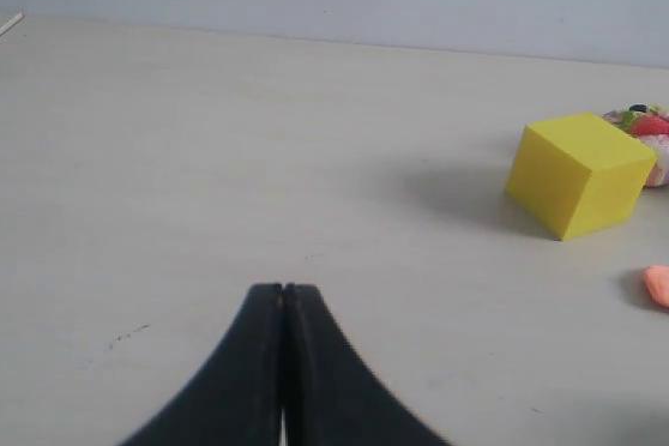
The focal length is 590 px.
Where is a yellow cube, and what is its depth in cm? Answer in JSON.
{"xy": [579, 173], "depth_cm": 37.4}
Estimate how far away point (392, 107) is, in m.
0.542
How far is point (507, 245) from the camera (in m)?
0.395
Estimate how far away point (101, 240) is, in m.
0.380
